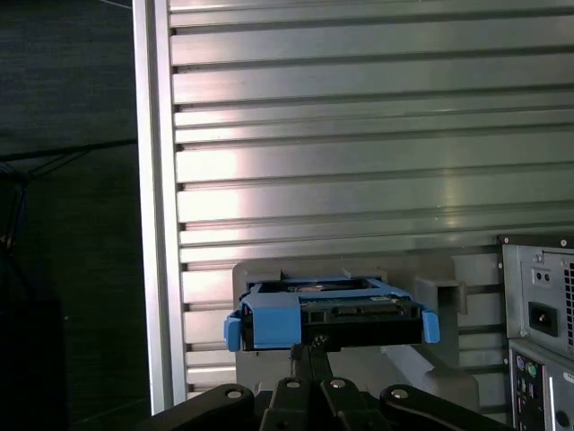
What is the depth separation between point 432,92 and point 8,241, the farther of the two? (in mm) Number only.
718

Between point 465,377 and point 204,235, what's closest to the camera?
point 465,377

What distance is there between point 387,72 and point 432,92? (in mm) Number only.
50

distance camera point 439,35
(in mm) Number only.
358

